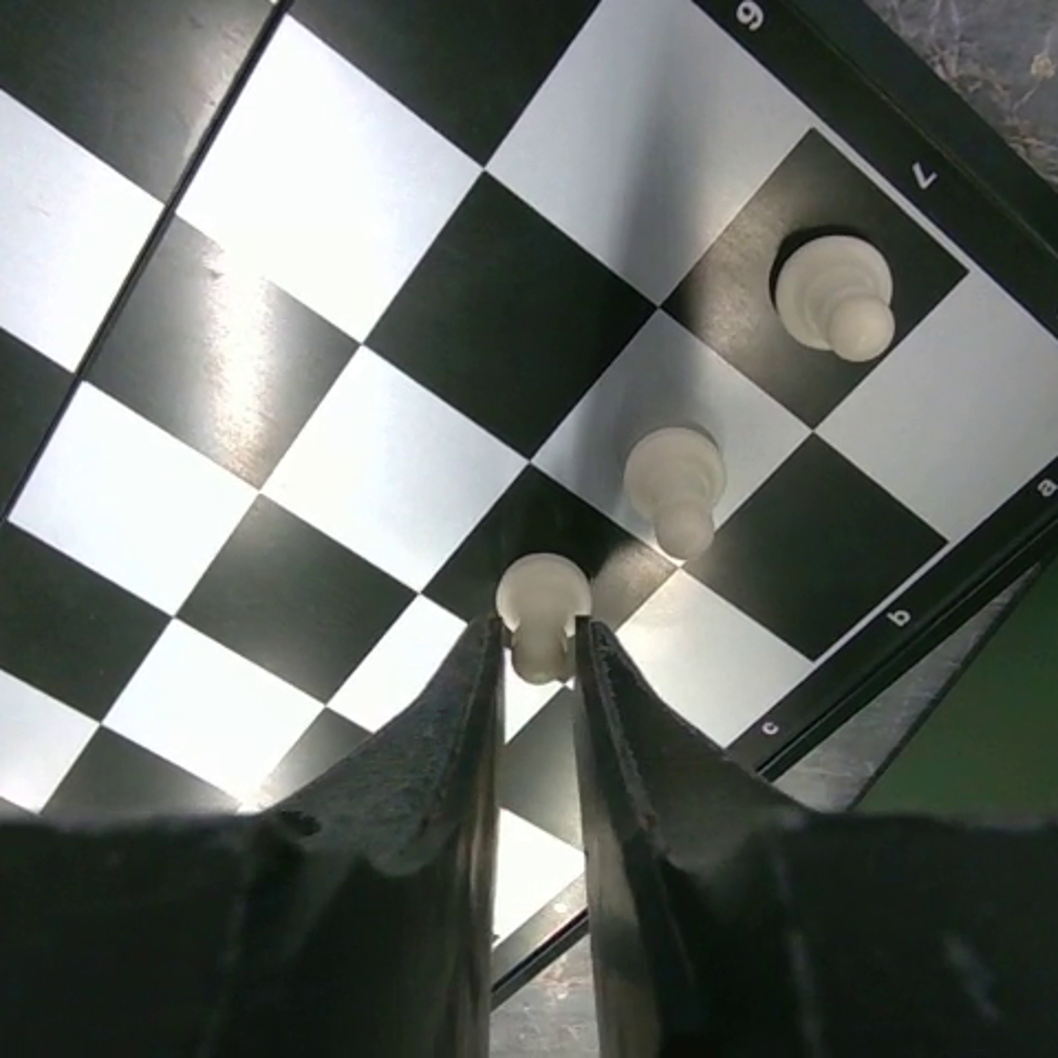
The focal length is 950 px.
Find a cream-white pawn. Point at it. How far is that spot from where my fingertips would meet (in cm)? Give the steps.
Where the fingertips would meet: at (538, 643), depth ≈ 14.9 cm
Cream-white pawn: at (545, 596), depth ≈ 15.5 cm
Ahead = object depth - fingertip depth = 15.5 - 14.9 = 0.6 cm
Right of the fingertips ≈ 0.1 cm
Down from the fingertips ≈ -0.7 cm
Straight-line distance = sqrt(ahead^2 + right^2 + down^2) = sqrt(0.6^2 + 0.1^2 + (-0.7)^2) = 0.9 cm
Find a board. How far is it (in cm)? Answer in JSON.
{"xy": [175, 314], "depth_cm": 14.1}
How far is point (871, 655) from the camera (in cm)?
16.8
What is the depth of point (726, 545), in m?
0.158
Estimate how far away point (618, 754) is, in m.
0.091
